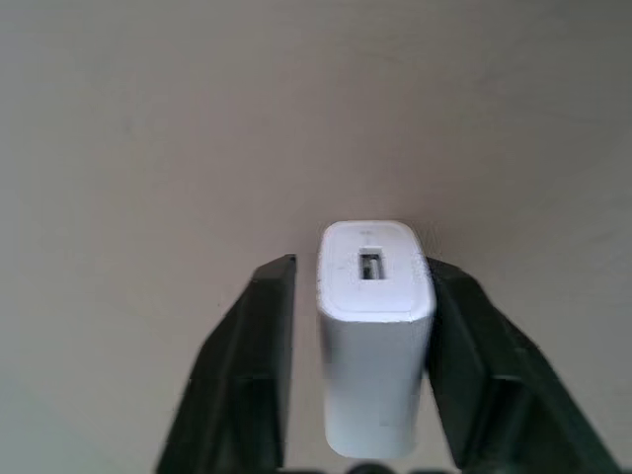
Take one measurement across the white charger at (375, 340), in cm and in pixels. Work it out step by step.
True size ≈ 2.2 cm
Endpoints: (322, 340), (428, 340)
Size in the image = 428 − 322 = 106 px
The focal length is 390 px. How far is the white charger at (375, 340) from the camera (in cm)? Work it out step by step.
Distance = focal length × true size / size in the image = 390 × 2.2 / 106 = 8.1 cm
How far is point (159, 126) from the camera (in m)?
0.105
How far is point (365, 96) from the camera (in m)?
0.093
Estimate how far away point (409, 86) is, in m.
0.091
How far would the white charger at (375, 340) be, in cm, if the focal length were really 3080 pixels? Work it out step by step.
Distance = focal length × true size / size in the image = 3080 × 2.2 / 106 = 63.9 cm
